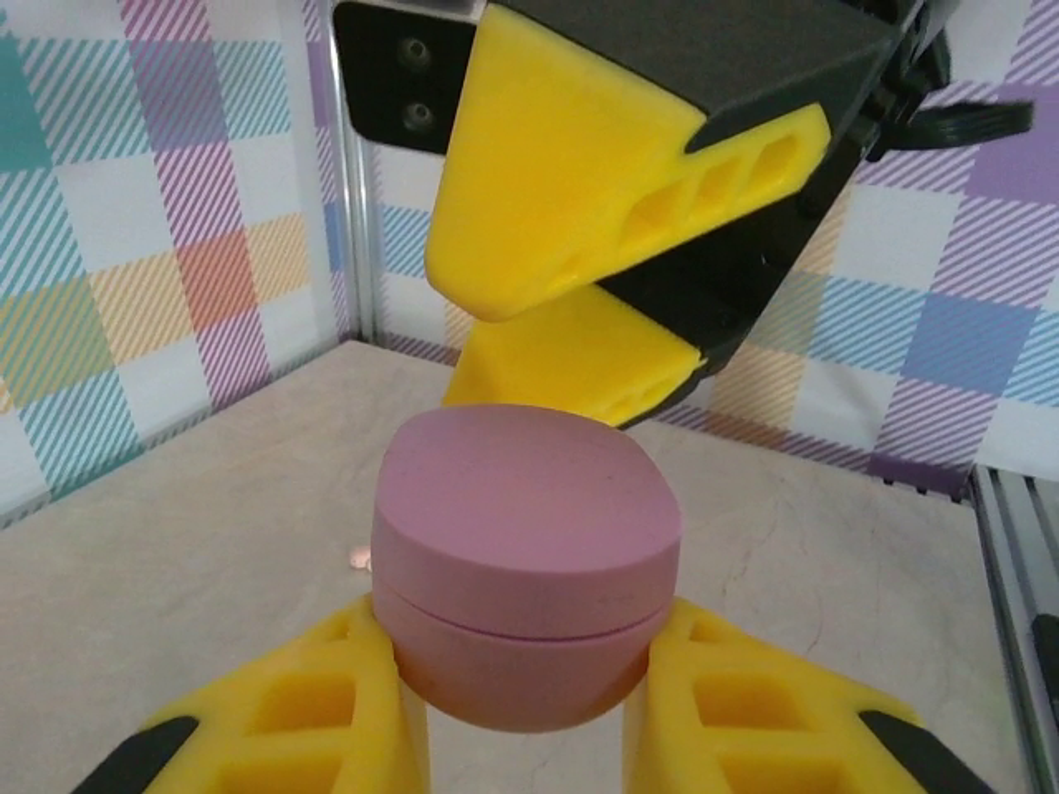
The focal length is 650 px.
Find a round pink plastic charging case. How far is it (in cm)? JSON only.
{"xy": [527, 533], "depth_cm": 7.1}
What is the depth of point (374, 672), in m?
0.068
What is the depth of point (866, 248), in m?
0.609
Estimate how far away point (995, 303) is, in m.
0.581
